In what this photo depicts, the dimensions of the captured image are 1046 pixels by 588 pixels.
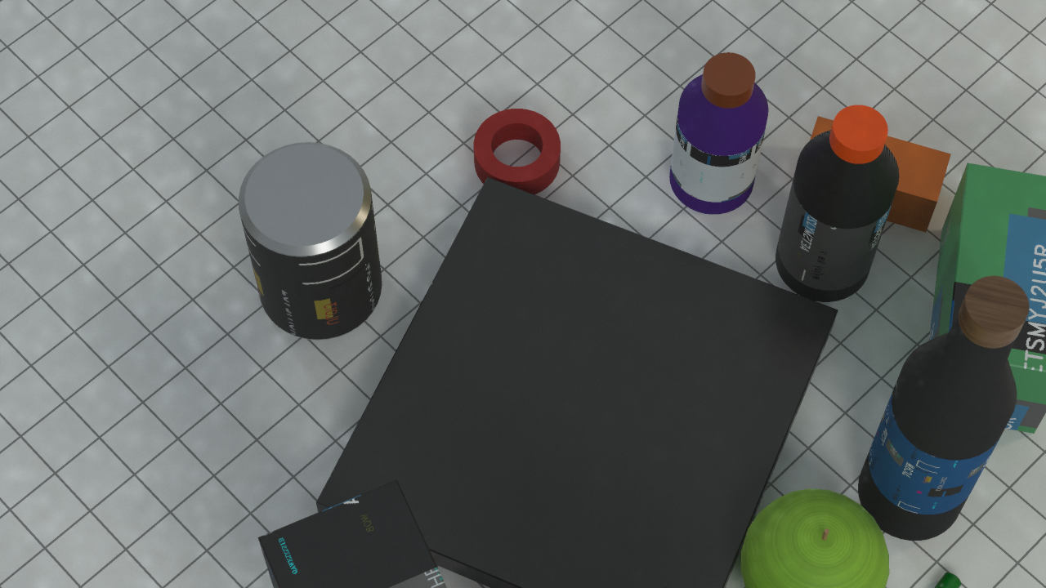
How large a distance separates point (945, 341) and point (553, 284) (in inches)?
10.91

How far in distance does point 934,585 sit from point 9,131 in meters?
0.630

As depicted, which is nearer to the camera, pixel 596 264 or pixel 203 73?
pixel 596 264

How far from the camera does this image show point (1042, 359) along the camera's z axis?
1086 millimetres

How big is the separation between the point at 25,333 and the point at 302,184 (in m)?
0.209

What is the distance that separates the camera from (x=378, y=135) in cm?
124.6

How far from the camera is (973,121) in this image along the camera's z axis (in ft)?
4.113

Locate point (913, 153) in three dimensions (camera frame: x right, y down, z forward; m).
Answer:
(0.237, -0.085, 1.199)

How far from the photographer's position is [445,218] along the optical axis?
1.218 metres

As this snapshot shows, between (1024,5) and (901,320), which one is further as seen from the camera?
(1024,5)

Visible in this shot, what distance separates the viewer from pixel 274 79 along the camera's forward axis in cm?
126.6

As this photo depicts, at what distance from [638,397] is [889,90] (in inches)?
11.14

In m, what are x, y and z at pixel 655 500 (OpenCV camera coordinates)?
(0.074, 0.116, 1.108)

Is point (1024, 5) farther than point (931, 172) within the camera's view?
Yes

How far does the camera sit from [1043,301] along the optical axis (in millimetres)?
1103

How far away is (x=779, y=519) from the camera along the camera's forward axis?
1.054 metres

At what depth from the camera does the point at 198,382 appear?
1.164 meters

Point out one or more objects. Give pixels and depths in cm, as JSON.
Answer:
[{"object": "bottle", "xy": [718, 136], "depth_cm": 114.8}]
